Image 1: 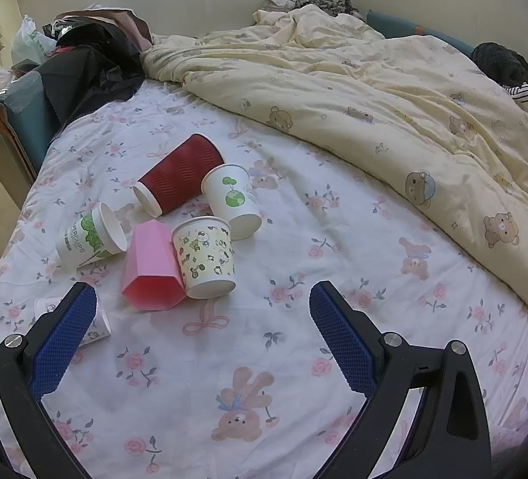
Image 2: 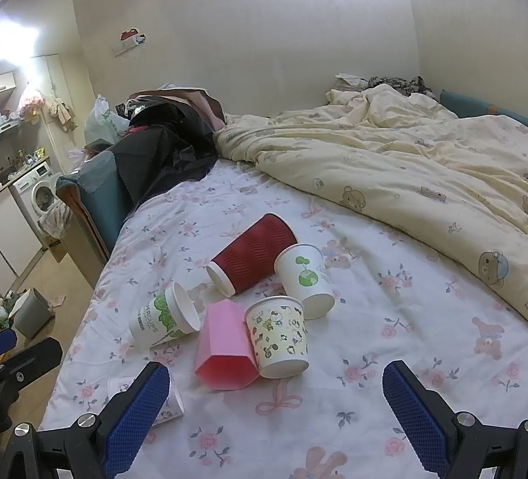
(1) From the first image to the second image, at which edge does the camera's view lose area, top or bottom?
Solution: bottom
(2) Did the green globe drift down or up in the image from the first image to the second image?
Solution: down
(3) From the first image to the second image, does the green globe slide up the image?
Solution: no
